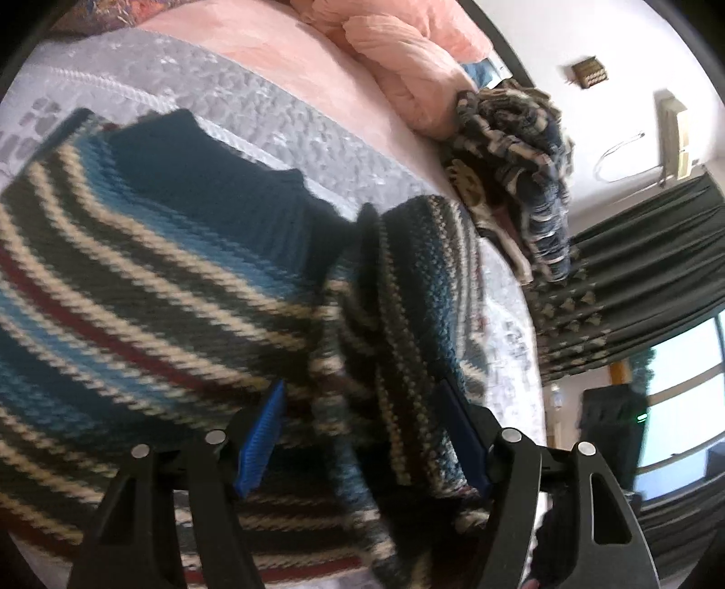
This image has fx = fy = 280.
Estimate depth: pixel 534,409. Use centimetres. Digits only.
51.4

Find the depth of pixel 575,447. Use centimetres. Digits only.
6.2

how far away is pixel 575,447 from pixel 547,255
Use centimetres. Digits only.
76.7

